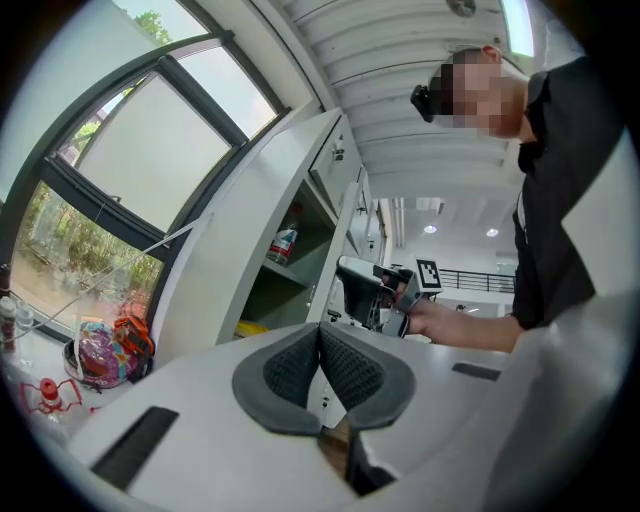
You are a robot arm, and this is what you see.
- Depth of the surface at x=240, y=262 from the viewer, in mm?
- 268 millimetres
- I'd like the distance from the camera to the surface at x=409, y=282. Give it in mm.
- 205 millimetres
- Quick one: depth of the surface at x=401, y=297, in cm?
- 19.8 centimetres
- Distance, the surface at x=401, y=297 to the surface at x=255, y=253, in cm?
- 25.7 centimetres
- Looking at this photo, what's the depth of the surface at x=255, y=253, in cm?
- 26.9 centimetres
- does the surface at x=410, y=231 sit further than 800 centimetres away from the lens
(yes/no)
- No
